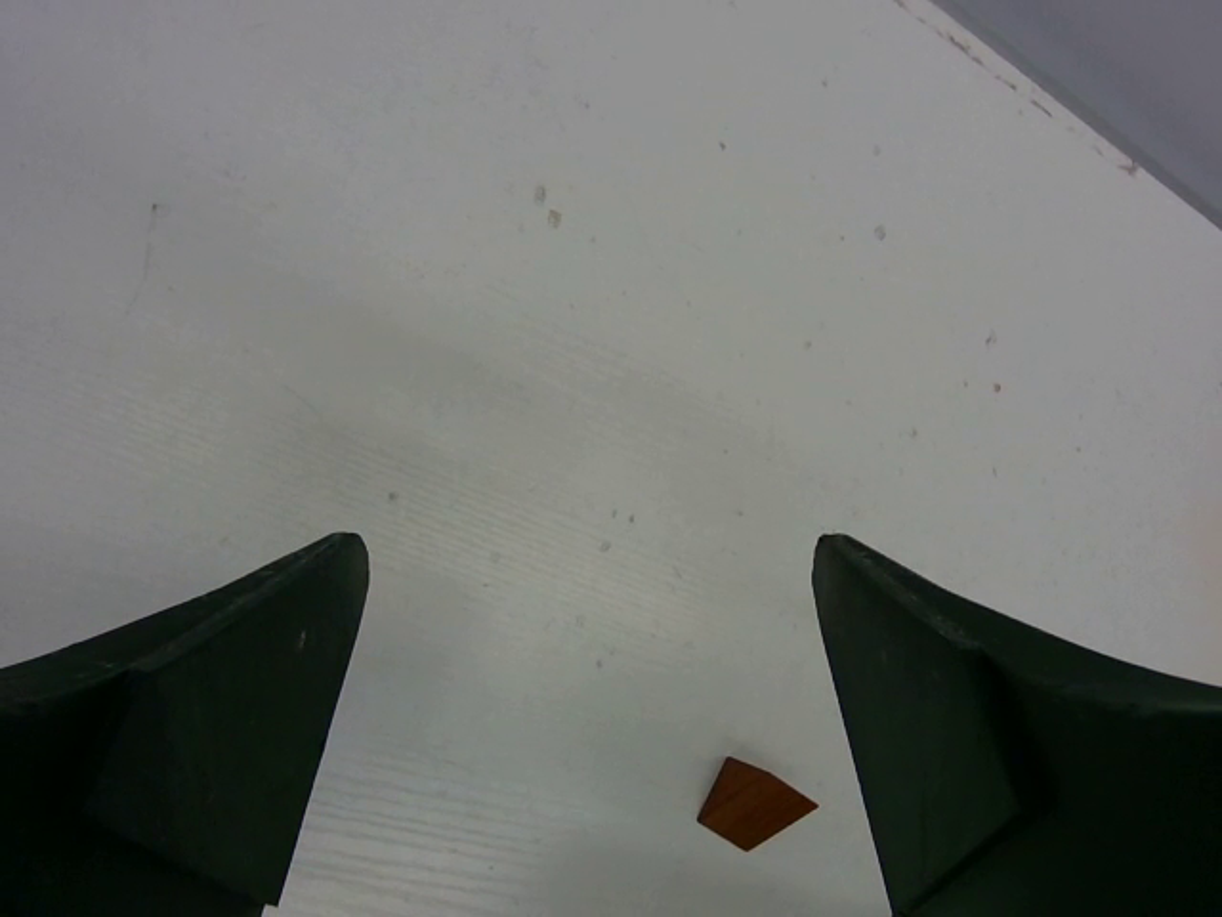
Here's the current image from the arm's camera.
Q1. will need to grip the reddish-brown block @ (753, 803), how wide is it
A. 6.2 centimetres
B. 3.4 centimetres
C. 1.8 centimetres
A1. B

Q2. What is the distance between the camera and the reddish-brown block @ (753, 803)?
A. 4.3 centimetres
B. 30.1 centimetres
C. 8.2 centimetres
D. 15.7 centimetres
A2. B

